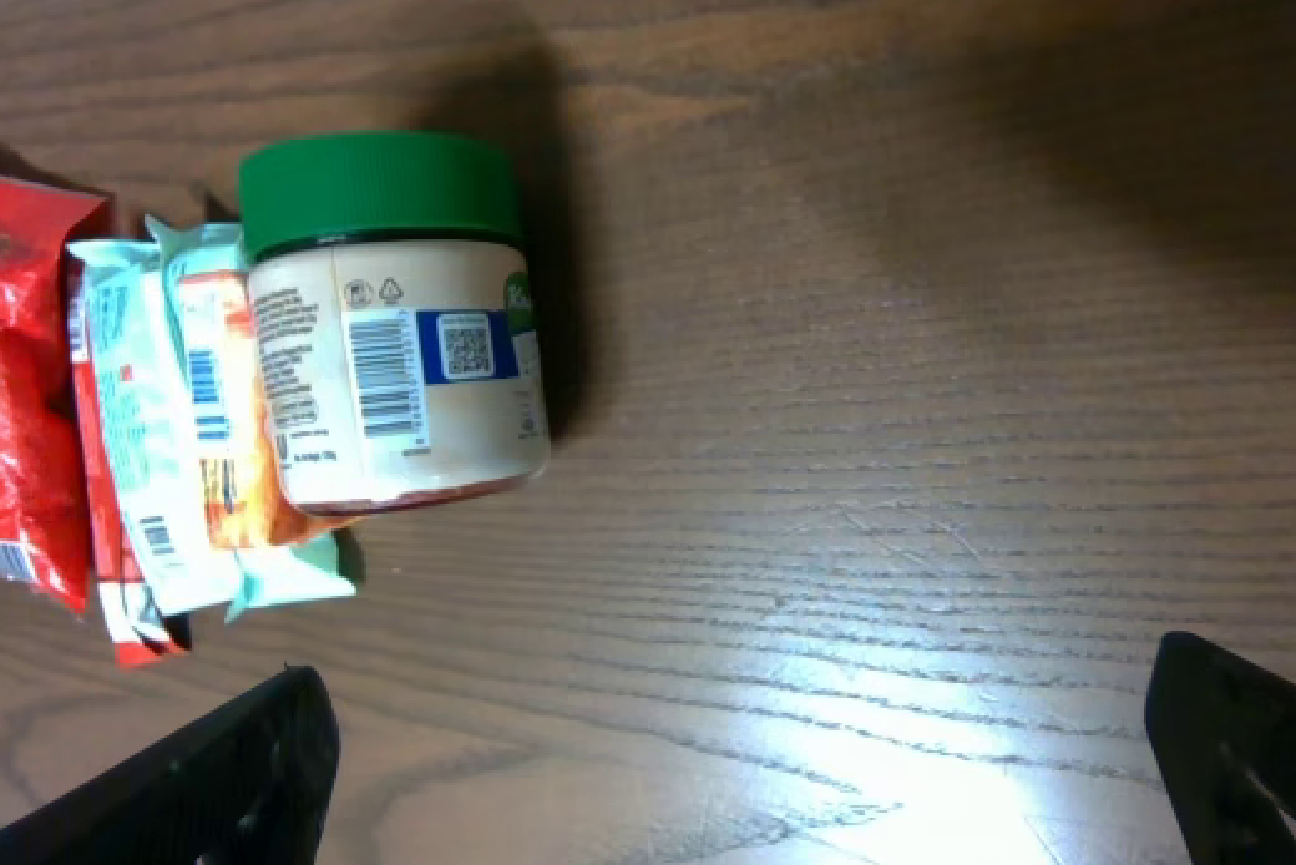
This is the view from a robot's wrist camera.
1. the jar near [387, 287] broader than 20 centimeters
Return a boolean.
false
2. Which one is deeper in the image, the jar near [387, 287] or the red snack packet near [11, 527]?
the red snack packet
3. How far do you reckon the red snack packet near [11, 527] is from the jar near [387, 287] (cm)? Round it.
23 centimeters
